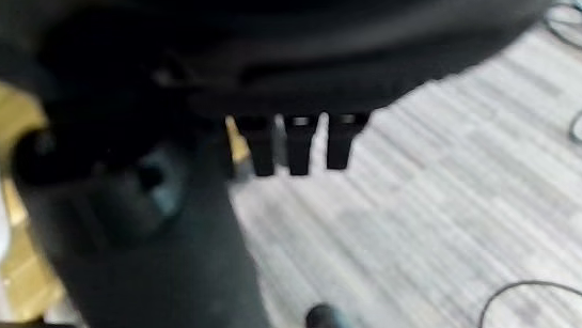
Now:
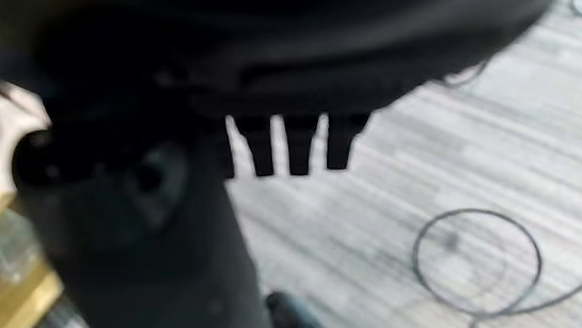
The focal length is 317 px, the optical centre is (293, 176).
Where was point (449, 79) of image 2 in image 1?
[573, 131]
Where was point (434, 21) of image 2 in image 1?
on the gripper
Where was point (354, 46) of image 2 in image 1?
on the gripper
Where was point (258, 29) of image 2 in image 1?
on the gripper
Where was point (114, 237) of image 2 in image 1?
on the gripper
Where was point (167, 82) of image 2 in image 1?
on the gripper
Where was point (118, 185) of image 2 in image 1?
on the gripper
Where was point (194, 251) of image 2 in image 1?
on the gripper
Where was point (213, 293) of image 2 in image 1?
on the gripper
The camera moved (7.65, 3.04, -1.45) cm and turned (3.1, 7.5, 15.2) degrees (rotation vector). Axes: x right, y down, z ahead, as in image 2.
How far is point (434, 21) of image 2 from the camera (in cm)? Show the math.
Match in image 1: it moves with the camera, so can't triangulate
Depth: about 4.9 cm
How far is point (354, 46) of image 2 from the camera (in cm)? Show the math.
Match in image 1: it moves with the camera, so can't triangulate
Depth: about 5.2 cm
